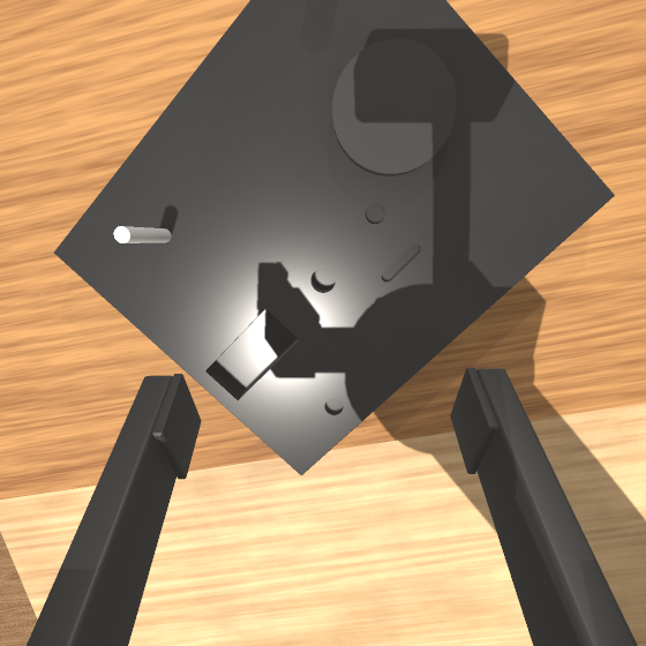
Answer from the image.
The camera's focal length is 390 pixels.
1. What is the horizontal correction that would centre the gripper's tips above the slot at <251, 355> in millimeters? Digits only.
43
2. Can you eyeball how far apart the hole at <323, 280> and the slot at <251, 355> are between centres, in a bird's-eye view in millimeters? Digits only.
52
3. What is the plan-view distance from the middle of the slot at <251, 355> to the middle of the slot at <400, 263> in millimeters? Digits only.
85
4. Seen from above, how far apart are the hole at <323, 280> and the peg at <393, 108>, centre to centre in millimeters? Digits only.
77
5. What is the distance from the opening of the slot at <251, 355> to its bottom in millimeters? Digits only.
12
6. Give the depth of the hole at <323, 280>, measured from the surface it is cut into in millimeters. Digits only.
10
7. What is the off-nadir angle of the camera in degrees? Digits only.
13
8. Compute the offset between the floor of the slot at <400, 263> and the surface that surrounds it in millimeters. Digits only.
3
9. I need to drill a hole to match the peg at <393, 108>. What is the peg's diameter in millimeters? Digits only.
51
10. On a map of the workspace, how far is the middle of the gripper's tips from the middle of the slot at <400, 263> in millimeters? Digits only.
45
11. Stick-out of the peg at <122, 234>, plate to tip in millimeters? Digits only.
36
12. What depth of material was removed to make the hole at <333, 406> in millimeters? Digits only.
4
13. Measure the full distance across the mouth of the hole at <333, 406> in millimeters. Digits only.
9
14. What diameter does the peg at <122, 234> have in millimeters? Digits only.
6
